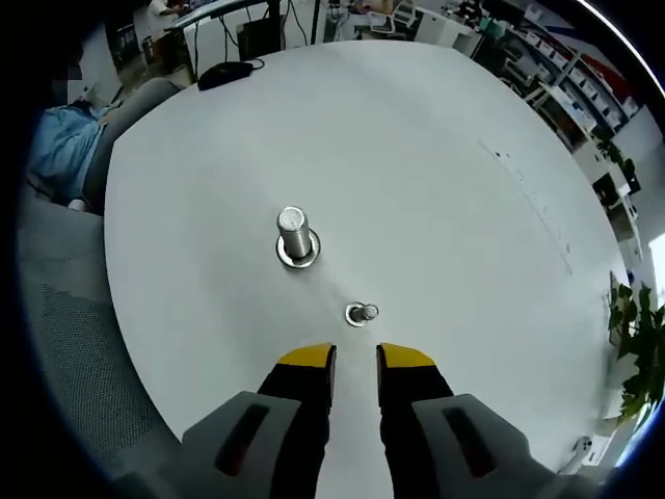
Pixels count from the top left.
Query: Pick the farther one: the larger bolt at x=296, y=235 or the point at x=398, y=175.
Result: the point at x=398, y=175
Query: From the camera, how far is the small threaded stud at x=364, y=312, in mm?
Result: 126 mm
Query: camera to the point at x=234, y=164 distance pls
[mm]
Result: 210 mm
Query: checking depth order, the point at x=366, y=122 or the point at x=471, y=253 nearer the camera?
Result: the point at x=471, y=253
